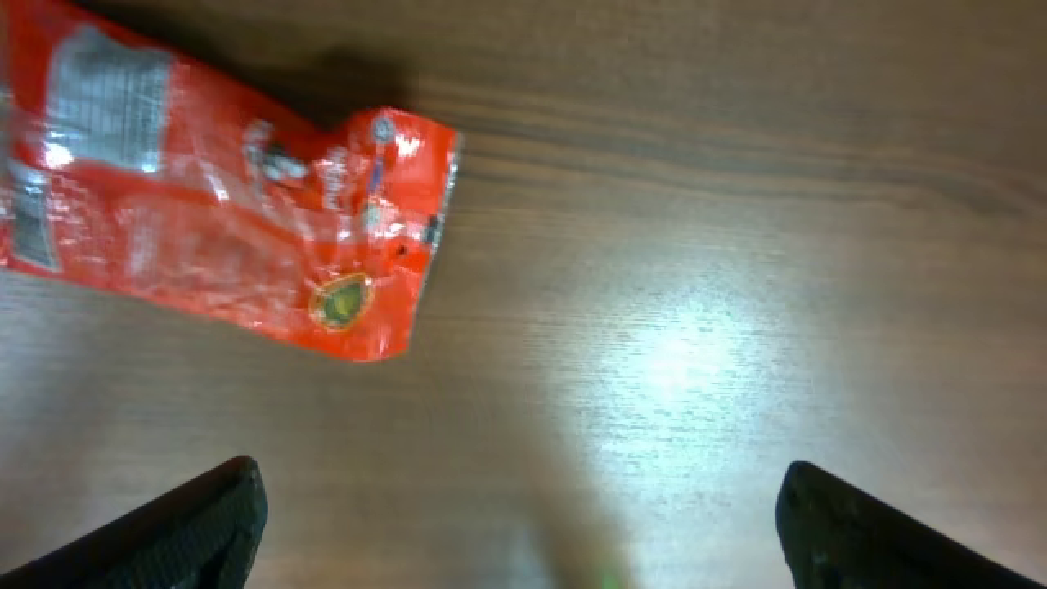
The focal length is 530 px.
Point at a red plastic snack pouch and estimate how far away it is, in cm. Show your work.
Pixel: (187, 203)
Edges: (170, 305), (230, 80)
Apparent size = √((230 − 170)² + (305 − 80)²) = 233 px
True size ≈ 8.8 cm
Depth = focal length × true size / apparent size = 530 × 8.8 / 233 = 20.0 cm
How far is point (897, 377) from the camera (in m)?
0.298
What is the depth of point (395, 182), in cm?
18.9
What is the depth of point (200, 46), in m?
0.195
